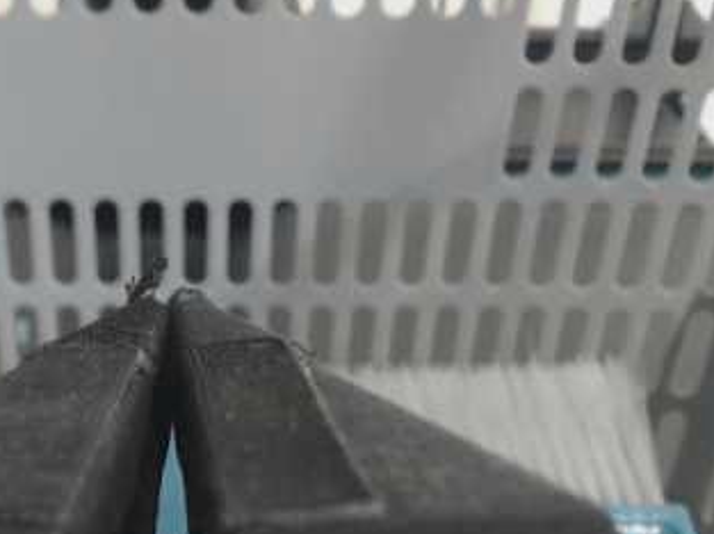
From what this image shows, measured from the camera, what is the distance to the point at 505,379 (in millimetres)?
515

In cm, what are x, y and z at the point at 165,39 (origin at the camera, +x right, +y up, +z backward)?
(-5.6, 6.6, -42.0)

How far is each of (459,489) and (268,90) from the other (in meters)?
0.352

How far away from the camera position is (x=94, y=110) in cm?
42.9

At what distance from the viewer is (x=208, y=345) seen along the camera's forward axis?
0.136 meters

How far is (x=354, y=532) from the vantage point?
81 millimetres

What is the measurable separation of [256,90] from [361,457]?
0.342 meters

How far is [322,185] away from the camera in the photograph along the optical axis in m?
0.458

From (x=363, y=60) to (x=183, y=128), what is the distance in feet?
0.190

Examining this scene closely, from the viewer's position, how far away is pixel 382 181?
0.460m

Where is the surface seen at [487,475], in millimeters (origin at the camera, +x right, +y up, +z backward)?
(8, -13, -95)

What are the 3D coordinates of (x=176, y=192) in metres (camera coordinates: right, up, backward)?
(-0.056, 0.023, -0.450)

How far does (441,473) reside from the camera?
0.096m

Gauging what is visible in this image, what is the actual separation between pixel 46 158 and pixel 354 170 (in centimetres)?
9.6

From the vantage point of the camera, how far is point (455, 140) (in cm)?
45.5

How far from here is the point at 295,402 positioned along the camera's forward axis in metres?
0.115
